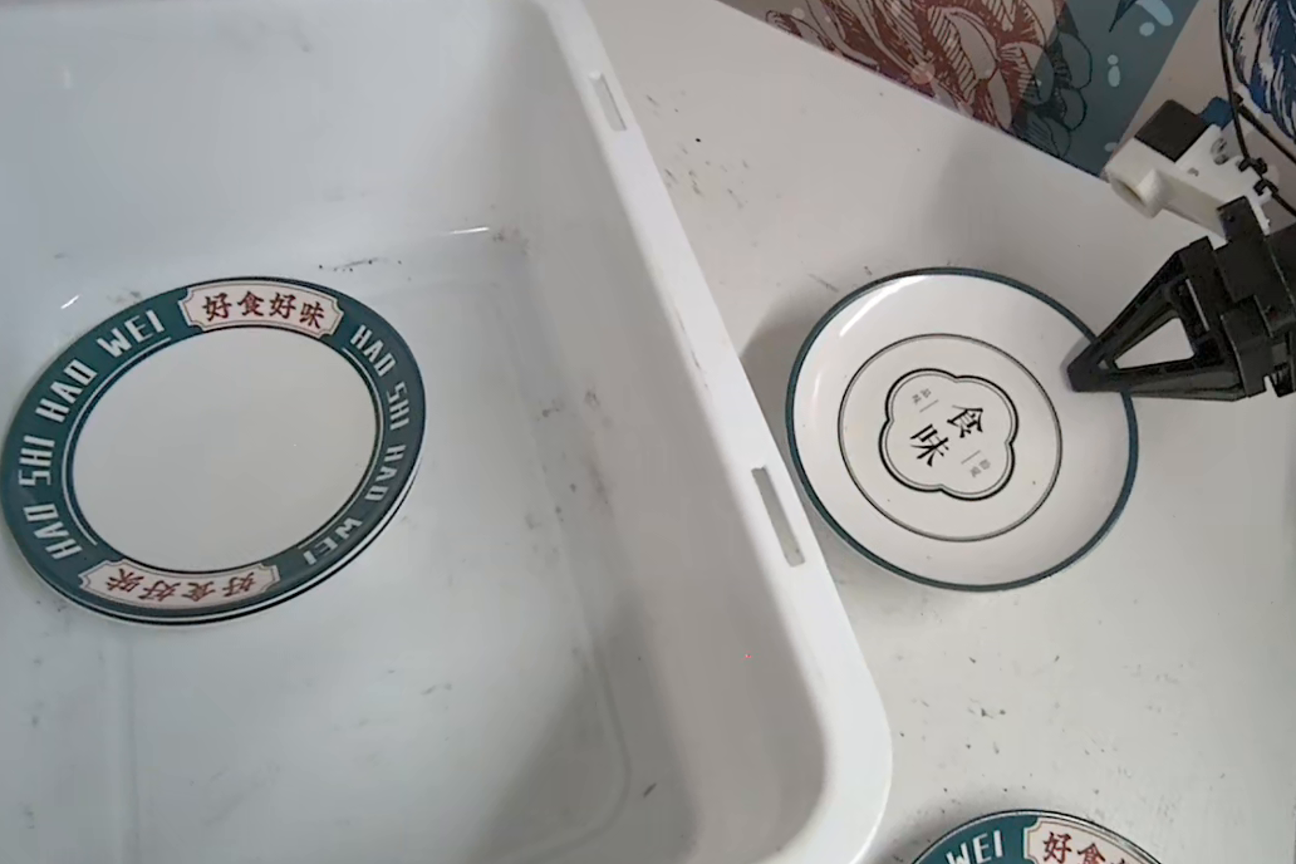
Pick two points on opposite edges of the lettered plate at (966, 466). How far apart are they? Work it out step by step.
Real span ≈ 18.6 cm
Edges: (876, 283), (1040, 578)
Apparent span = sqrt((1040 - 876)^2 + (578 - 283)^2) = 338 px
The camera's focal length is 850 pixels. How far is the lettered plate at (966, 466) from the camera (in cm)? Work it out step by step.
Distance from the camera = focal length * real span / apparent span = 850 * 18.6 / 338 = 46.8 cm
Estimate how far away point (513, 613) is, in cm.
40.8
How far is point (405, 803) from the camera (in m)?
0.360
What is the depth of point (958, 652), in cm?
43.8
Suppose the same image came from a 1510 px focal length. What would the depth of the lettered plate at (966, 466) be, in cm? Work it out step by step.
Distance from the camera = focal length * real span / apparent span = 1510 * 18.6 / 338 = 83.1 cm
